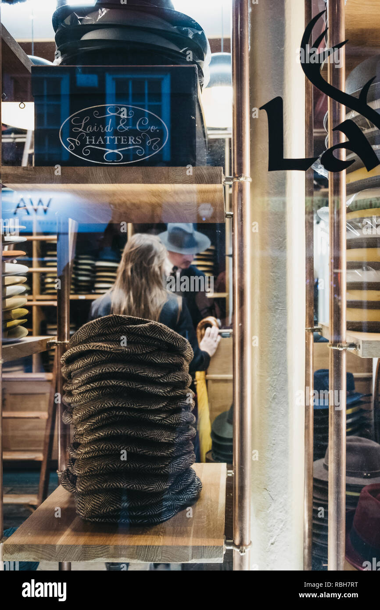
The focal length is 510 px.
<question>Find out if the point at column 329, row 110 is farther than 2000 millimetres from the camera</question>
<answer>Yes.</answer>
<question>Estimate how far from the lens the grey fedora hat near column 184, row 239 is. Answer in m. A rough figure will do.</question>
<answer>Approximately 2.78 metres.</answer>
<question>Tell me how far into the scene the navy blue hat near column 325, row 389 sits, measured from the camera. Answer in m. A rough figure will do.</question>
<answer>Roughly 2.62 metres from the viewpoint.</answer>
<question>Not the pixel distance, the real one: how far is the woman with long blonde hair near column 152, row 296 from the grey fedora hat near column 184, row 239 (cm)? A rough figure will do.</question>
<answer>About 36 centimetres, straight-line.</answer>
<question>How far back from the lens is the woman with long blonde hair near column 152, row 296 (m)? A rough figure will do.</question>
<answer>Close to 2.81 metres.</answer>
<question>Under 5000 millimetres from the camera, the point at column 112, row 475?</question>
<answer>Yes.</answer>
